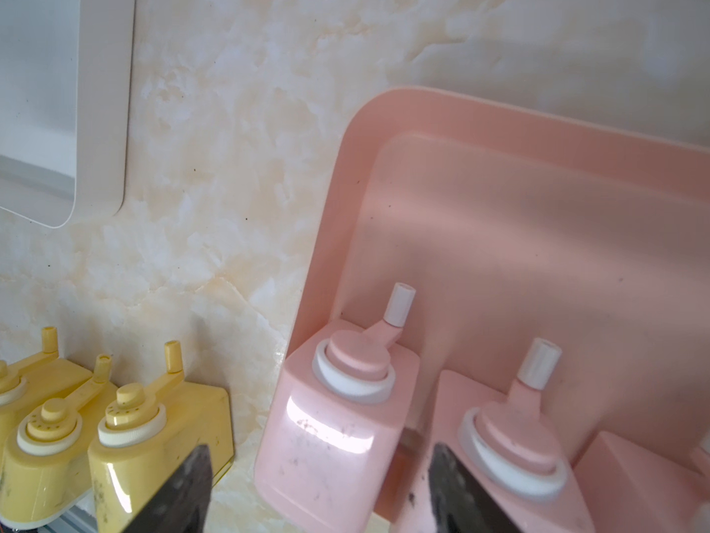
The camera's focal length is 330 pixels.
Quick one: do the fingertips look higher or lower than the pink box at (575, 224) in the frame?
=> lower
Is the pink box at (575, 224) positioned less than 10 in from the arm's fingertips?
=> yes
